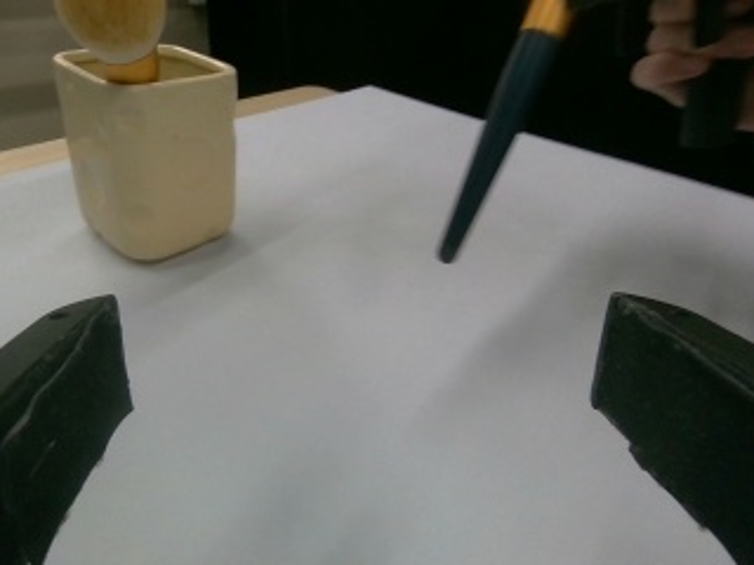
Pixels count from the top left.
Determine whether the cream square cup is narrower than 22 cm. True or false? true
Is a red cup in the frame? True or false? false
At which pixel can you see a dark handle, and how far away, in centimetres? [495, 130], 20.7 cm
